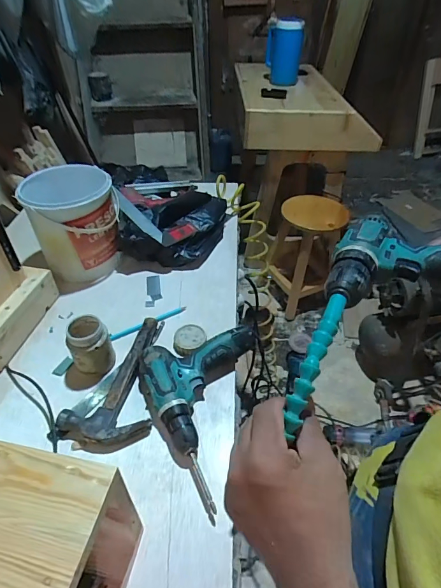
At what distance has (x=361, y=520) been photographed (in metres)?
0.30

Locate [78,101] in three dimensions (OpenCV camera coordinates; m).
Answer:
(-0.748, -1.014, 1.907)

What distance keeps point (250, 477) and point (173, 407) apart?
1.035ft

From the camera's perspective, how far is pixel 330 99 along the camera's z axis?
1.50m

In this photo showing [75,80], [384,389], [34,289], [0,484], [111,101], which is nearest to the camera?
[0,484]

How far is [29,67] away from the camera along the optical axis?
4.435 ft

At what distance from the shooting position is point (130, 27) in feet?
6.99

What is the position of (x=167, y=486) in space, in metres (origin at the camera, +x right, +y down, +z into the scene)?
(-0.072, 0.263, 0.495)

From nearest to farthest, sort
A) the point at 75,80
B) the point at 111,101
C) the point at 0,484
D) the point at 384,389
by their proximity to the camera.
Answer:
the point at 0,484 → the point at 384,389 → the point at 75,80 → the point at 111,101

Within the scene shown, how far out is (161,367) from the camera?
1.872 feet

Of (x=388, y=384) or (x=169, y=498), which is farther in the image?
(x=388, y=384)

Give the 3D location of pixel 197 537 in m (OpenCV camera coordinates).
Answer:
(-0.028, 0.306, 0.454)

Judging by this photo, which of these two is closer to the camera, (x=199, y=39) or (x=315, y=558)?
(x=315, y=558)

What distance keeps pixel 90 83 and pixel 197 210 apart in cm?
158.8

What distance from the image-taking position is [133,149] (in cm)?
223.6

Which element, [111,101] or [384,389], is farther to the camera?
[111,101]

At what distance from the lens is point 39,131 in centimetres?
143.8

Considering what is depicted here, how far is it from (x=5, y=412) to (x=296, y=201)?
138.4 centimetres

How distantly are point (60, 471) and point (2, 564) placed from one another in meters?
0.07

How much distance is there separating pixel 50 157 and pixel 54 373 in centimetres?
108.4

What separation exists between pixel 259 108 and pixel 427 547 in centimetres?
154.7

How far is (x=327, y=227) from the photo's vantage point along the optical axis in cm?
151.5

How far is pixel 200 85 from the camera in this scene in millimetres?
2065
